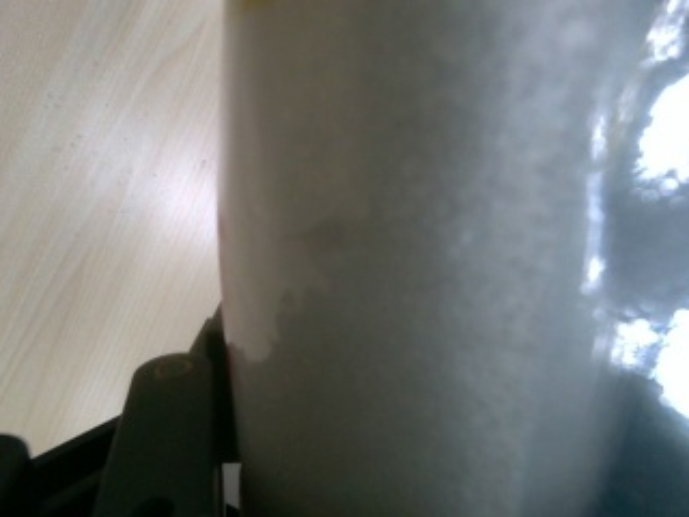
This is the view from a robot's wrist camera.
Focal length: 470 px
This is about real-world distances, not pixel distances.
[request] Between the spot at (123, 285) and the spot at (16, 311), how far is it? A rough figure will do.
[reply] roughly 8 centimetres
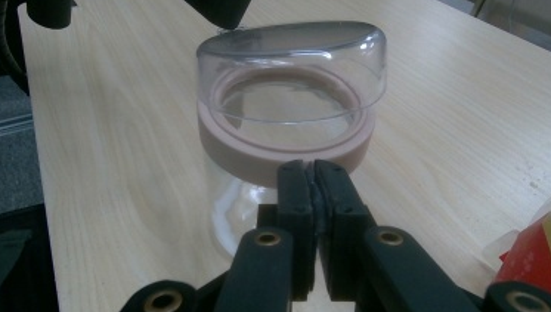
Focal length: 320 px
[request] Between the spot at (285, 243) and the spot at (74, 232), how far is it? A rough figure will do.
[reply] roughly 18 centimetres
